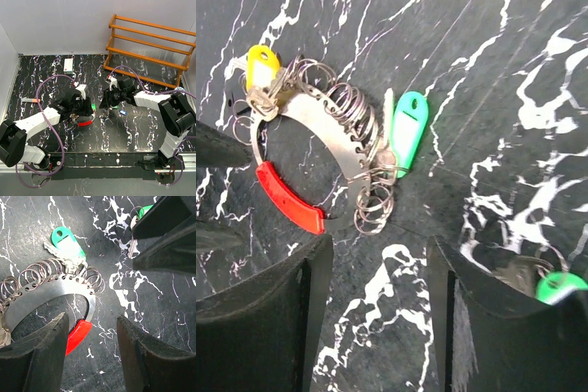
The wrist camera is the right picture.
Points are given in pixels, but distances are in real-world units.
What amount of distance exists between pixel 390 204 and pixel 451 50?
0.293 feet

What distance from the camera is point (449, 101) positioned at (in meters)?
0.181

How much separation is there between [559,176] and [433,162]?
63 millimetres

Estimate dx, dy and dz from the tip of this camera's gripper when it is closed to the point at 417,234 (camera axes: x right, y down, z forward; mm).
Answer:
(21, 3, 50)

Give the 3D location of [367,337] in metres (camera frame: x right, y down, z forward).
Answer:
(-0.016, 0.093, 0.230)

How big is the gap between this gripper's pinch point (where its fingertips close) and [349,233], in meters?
0.086

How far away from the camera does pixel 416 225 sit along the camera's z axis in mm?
200

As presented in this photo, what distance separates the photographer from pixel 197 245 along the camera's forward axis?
16.3 centimetres

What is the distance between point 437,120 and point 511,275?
86 millimetres

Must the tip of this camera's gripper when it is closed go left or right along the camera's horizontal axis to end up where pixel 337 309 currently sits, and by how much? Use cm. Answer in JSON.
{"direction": "left", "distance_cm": 3.1}

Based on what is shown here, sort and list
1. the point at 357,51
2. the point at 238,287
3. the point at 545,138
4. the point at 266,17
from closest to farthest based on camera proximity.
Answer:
the point at 238,287 < the point at 545,138 < the point at 357,51 < the point at 266,17

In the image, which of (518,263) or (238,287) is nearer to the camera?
(238,287)

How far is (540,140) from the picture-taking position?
15.7 centimetres

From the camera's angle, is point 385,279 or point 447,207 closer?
point 447,207

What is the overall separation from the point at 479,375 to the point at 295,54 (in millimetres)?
241

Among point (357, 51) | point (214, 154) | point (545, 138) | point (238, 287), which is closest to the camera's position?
point (238, 287)

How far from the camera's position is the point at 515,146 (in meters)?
0.163

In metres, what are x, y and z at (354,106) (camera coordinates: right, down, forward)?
(-0.023, -0.054, 0.217)

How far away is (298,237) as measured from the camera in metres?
0.263

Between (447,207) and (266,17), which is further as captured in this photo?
(266,17)

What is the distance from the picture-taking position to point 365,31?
0.686ft

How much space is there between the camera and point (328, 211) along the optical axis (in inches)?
9.52

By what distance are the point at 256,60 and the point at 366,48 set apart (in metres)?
0.094

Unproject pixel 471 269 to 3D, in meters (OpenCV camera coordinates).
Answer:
(0.023, 0.021, 0.101)

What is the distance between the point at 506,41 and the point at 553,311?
0.153 m

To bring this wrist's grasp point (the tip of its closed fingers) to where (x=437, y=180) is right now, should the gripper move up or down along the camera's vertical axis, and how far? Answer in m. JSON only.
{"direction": "up", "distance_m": 0.028}

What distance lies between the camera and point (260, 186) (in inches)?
11.26
